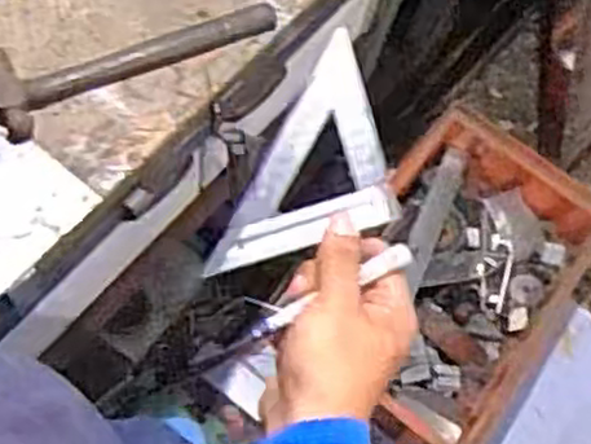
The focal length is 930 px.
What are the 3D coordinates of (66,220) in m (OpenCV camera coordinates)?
(-0.204, -0.001, 0.842)

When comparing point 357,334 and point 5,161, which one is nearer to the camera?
point 357,334

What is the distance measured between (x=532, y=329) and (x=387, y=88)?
1.967 feet

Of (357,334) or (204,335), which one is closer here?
(357,334)

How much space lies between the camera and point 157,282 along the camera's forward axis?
5.079ft

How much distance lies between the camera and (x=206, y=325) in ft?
5.276

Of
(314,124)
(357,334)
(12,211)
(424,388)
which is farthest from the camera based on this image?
(424,388)

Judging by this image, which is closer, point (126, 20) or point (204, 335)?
point (126, 20)

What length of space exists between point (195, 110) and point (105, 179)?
0.113 m

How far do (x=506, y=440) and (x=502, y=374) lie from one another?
129mm

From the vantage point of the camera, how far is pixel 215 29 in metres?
0.920

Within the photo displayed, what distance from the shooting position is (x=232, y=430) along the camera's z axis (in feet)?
5.267

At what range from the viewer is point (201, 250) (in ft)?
5.075

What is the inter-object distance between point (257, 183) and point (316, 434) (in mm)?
166

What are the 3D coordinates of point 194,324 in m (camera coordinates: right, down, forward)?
(-0.171, 0.174, 1.601)

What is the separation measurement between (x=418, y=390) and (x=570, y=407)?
307 mm

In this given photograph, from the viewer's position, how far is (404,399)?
1552 mm

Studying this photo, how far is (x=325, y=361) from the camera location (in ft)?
1.712

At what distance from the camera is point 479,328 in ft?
5.519

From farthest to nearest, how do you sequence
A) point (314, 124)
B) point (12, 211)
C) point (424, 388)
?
point (424, 388), point (12, 211), point (314, 124)

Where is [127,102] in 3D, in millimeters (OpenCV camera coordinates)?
(-160, -114, 895)

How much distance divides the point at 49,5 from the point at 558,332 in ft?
3.664

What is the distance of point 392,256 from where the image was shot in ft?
1.859
